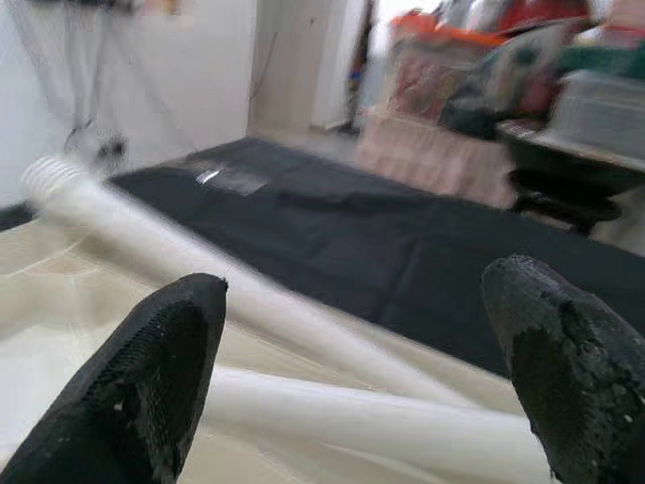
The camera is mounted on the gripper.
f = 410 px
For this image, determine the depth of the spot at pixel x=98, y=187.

Approx. 29.4 centimeters.

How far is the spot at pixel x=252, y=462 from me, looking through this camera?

Approx. 16.6 centimeters.

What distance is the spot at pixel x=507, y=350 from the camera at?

Approx. 8.8 centimeters.

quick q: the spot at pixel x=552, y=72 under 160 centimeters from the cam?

Yep.

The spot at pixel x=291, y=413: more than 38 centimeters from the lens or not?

Nope.

